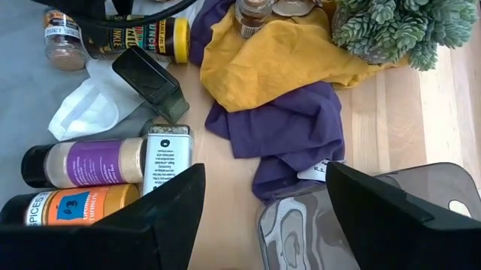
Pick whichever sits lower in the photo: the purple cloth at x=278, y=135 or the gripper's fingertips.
the gripper's fingertips
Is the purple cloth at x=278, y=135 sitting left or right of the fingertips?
right
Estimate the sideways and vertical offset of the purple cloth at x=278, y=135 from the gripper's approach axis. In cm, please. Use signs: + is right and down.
[3.4, 4.0]
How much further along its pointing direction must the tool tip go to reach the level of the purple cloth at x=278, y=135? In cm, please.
15.6
